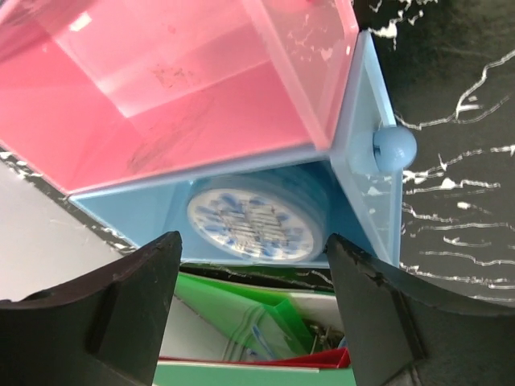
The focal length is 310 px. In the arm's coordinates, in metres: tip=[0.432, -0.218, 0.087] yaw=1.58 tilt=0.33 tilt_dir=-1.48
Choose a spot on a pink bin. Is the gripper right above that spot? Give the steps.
Pink bin: pixel (127, 90)
Going straight down, the gripper lands at: (254, 236)
Gap right in the picture ≈ -0.112 m
Gap up in the picture ≈ 0.014 m
Picture right, in the arm's axes = (cos(yaw), sin(yaw)) = (cos(1.58), sin(1.58)) = (-0.009, 1.000)
Picture up, in the arm's axes = (-sin(yaw), cos(yaw)) = (-1.000, -0.009)
Move = gap right × picture right + gap up × picture up = -0.112 × (-0.009, 1.000) + 0.014 × (-1.000, -0.009) = (-0.013, -0.112) m
Target = tip + move = (0.432, -0.218) + (-0.013, -0.112) = (0.419, -0.330) m
Distance to move = √((-0.013)² + (-0.112)²) = 0.113 m
Lined up (within 0.02 m)? 0.113 ≥ 0.02, so no
